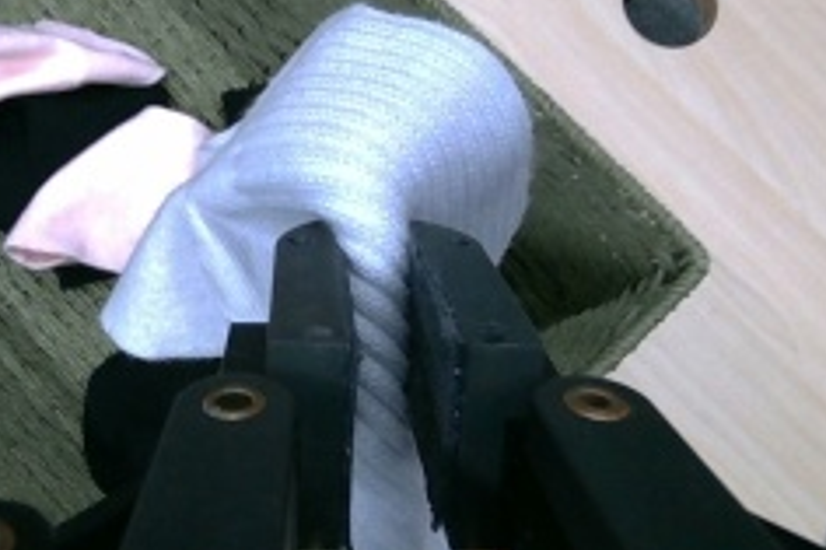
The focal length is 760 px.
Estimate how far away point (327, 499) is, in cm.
8.0
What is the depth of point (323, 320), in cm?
8.1
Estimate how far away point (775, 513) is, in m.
0.360
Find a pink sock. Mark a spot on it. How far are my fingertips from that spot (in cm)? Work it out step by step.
Where the fingertips would meet: at (366, 282), depth ≈ 11.2 cm
Pink sock: at (82, 222), depth ≈ 34.0 cm
Forward = object depth - fingertip depth = 34.0 - 11.2 = 22.8 cm
Right of the fingertips ≈ -10.9 cm
Down from the fingertips ≈ -1.3 cm
Straight-line distance = sqrt(forward^2 + right^2 + down^2) = sqrt(22.8^2 + (-10.9)^2 + (-1.3)^2) = 25.3 cm
